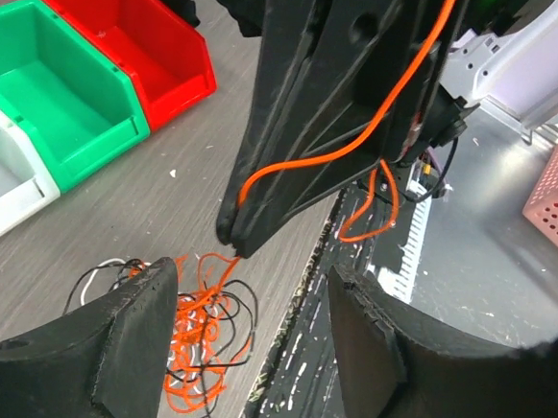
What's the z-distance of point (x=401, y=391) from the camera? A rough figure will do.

about 0.07 m

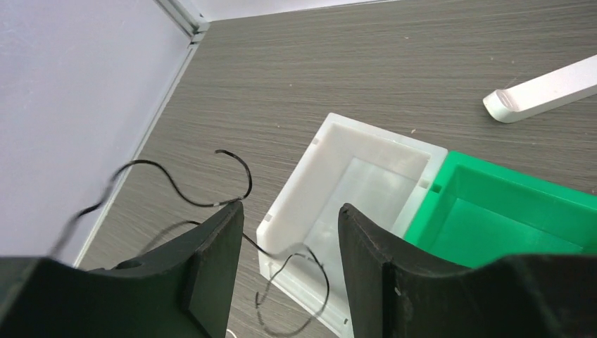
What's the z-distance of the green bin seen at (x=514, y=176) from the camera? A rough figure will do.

about 0.22 m

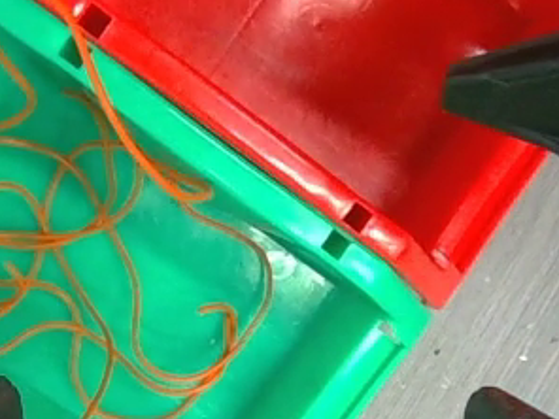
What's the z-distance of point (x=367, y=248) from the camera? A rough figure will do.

about 0.24 m

